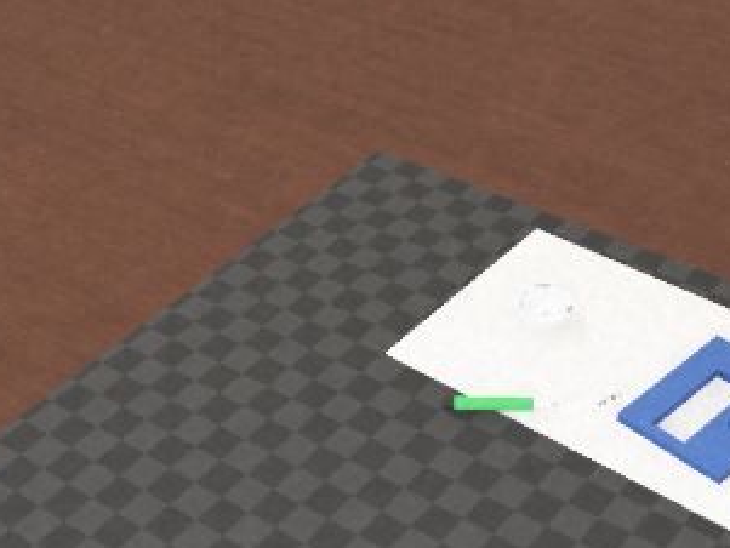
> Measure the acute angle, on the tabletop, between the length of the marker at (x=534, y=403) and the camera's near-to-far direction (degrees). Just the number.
78
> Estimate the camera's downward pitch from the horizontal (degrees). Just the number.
37
